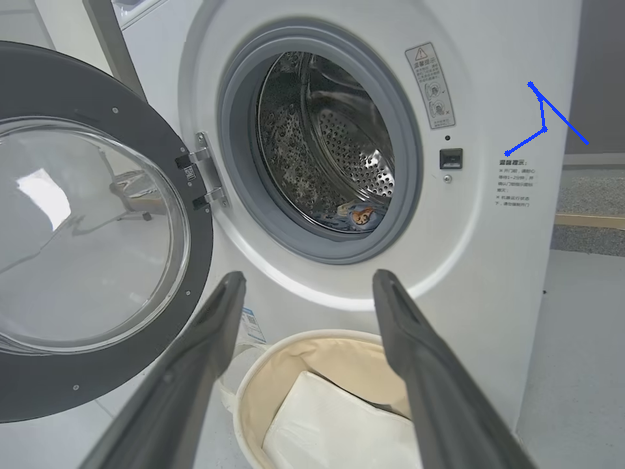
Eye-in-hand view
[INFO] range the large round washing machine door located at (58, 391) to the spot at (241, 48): 54.5 cm
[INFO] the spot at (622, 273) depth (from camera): 79.0 cm
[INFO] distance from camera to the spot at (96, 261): 47.0 cm
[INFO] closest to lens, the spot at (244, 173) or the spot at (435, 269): the spot at (435, 269)
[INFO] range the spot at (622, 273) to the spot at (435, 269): 72.3 cm
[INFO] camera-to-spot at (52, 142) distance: 40.7 cm
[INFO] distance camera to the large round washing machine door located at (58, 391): 43.7 cm
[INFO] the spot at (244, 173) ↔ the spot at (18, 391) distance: 44.7 cm
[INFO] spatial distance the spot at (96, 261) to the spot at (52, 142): 17.4 cm
